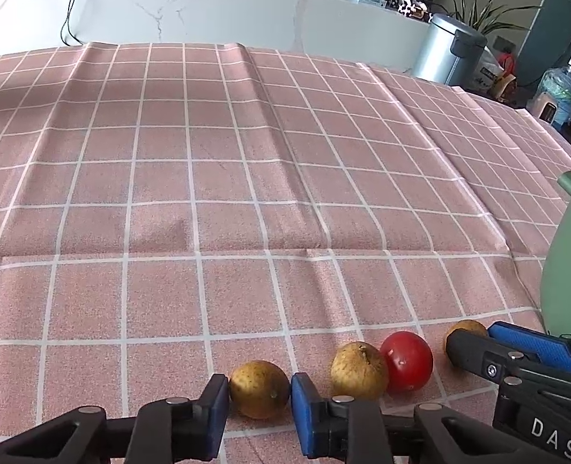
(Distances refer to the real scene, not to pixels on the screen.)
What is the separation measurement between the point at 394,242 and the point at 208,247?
120mm

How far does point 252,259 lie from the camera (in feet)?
0.718

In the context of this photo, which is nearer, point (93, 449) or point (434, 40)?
point (93, 449)

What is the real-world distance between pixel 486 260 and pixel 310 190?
0.139 metres

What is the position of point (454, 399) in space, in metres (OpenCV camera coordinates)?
(0.091, 0.085, 0.184)

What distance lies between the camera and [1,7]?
108.0cm

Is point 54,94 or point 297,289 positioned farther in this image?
point 54,94

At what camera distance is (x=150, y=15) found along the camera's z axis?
4.428 ft

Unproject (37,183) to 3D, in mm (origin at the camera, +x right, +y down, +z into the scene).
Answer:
(-160, -37, 225)

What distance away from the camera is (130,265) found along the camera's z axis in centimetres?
19.7

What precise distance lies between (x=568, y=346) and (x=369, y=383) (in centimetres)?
10.3

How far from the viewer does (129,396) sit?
150mm

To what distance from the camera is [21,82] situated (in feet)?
1.064

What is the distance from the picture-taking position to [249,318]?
19.2cm

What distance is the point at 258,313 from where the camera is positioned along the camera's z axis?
0.640ft

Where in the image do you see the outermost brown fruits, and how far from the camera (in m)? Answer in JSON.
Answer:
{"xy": [259, 390], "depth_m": 0.144}

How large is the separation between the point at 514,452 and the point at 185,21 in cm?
167.5

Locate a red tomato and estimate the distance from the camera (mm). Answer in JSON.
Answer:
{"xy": [407, 362], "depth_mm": 170}

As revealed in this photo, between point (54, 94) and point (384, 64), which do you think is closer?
point (54, 94)
